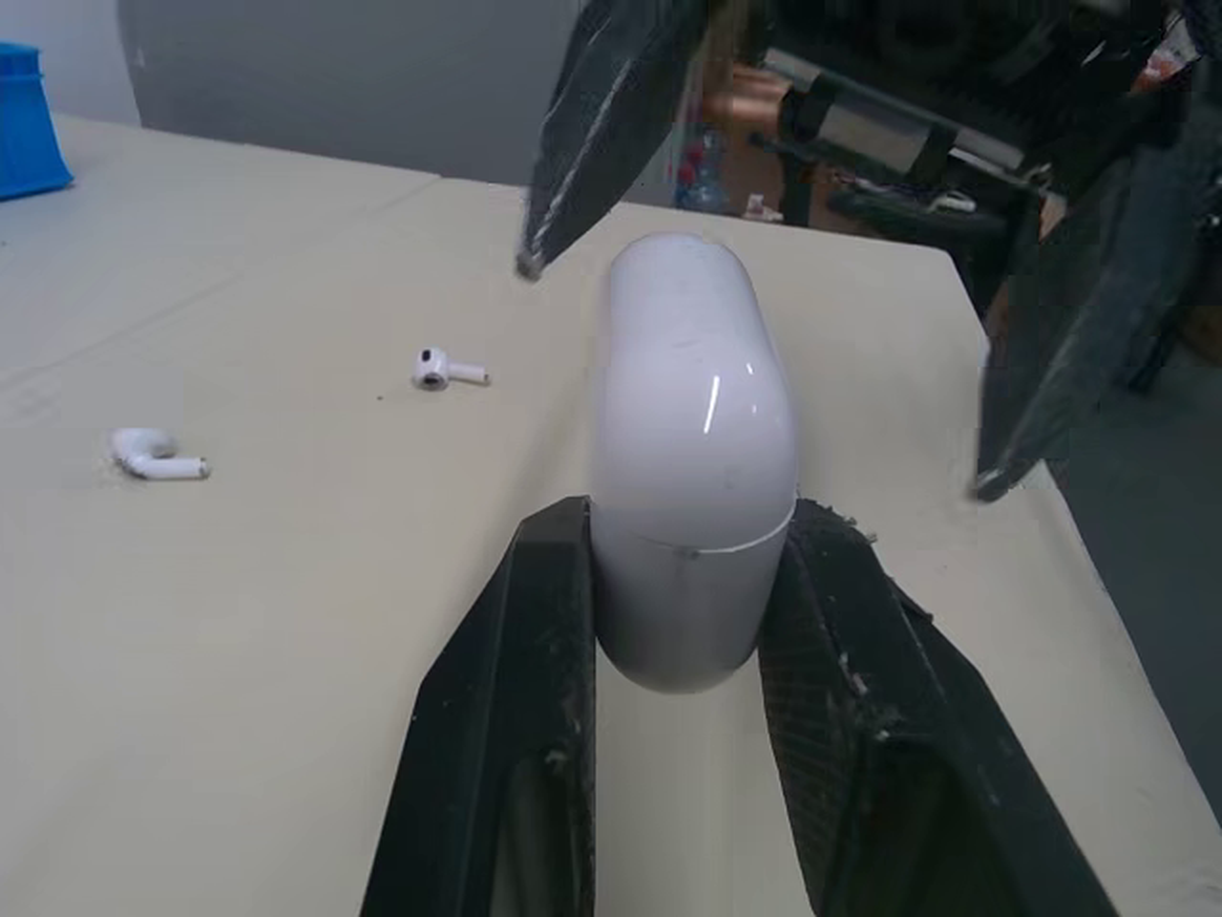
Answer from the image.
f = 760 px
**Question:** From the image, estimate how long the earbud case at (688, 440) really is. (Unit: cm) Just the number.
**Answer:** 5.2

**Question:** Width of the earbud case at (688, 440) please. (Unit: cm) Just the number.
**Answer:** 2.0

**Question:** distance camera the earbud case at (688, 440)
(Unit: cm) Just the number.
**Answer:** 6.8

